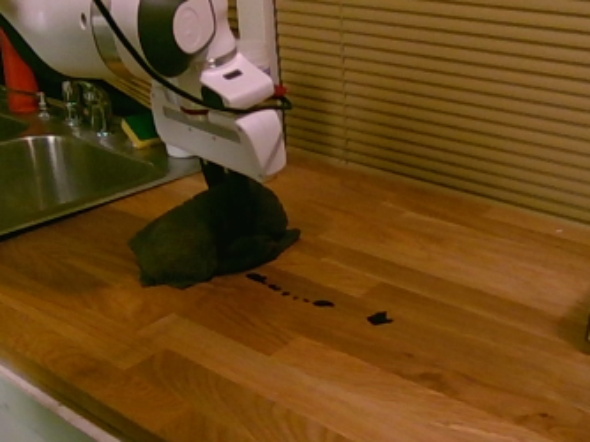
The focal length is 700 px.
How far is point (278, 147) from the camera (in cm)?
74.8
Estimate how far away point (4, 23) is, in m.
0.618
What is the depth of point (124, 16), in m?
0.596
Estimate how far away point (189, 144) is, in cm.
81.6
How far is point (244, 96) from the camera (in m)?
0.707
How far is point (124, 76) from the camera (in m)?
0.648
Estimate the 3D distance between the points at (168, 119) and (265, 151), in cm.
16.3
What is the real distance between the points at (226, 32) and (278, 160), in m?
0.137
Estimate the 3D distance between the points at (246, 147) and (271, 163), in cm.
3.0
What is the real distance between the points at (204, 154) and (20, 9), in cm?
24.1
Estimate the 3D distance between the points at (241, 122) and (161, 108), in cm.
16.1
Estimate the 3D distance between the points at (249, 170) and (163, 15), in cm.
19.3
